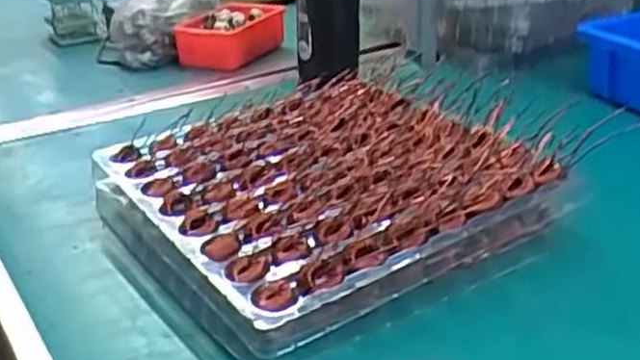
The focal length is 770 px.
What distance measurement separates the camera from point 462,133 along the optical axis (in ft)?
2.089

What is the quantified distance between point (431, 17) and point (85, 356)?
2.456ft

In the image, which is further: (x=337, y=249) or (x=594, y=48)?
(x=594, y=48)

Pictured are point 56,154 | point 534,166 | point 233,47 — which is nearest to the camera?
point 534,166

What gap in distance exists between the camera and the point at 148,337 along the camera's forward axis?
1.625 ft

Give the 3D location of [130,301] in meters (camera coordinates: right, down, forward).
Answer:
(-0.132, 0.085, 0.530)

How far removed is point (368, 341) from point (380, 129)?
0.725 ft

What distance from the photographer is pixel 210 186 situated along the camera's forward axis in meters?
0.586

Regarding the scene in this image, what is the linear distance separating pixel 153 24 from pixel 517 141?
600 mm

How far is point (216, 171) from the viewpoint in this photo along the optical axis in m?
0.617

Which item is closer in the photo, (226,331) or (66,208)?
(226,331)

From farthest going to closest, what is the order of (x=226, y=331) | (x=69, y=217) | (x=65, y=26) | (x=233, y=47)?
(x=65, y=26) > (x=233, y=47) > (x=69, y=217) > (x=226, y=331)

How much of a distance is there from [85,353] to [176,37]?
25.11 inches

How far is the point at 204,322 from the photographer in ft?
1.602

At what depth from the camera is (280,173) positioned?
60.7cm

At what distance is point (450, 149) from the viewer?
0.615 m

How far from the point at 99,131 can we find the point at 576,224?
482 mm

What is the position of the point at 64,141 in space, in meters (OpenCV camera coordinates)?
(-0.268, -0.041, 0.793)

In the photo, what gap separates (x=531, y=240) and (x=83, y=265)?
1.093ft

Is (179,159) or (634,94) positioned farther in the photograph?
(634,94)

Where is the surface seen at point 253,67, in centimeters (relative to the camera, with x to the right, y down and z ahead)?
(-9.1, -15.3, 104.3)

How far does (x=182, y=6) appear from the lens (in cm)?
116.4

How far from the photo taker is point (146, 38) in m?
1.049
